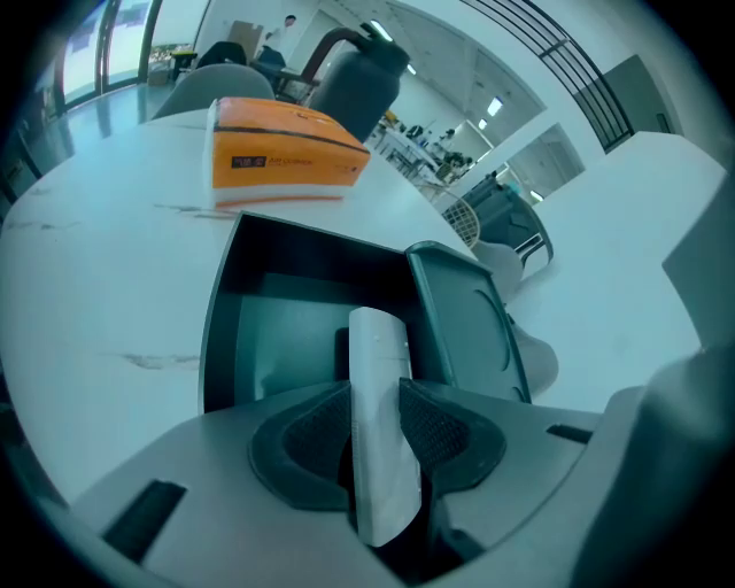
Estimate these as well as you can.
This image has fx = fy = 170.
Question: Range to the open container at pixel (222,326) (mm)?
Answer: 64

Question: Tell me how far into the scene the lid at pixel (466,322) sits, measured from the camera. In mm, please.
Answer: 126

Question: Work out which of point (240,314) and point (293,269) is closer to the camera.
Answer: point (240,314)

Question: Which is at less depth: point (422,408) or point (300,200)?
Answer: point (422,408)

Question: How far from the camera would you say point (353,142) is (mm)?
Answer: 149

Question: Let me know the depth of point (465,338). In mm, please.
Answer: 116

Question: Depth of point (490,200) from the viewer (mm)?
Answer: 1089

Question: How far is point (490,200) to point (293,269) (mm)?
Answer: 1538

